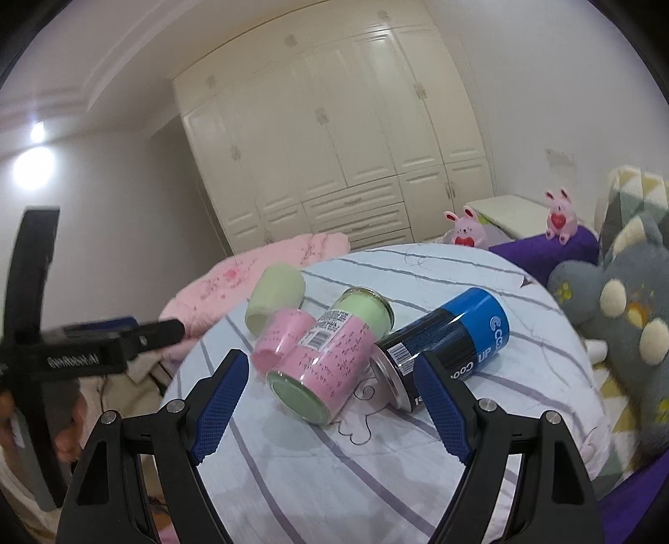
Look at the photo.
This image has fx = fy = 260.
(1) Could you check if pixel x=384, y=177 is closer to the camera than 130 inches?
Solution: yes
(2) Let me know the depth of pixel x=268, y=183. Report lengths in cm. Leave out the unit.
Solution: 200.1
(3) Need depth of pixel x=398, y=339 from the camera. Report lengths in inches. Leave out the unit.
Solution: 7.2
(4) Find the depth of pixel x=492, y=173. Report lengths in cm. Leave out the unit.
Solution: 160.6
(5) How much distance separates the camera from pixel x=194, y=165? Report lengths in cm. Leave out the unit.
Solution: 312.9
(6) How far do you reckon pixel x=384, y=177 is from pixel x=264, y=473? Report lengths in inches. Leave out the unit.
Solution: 79.5
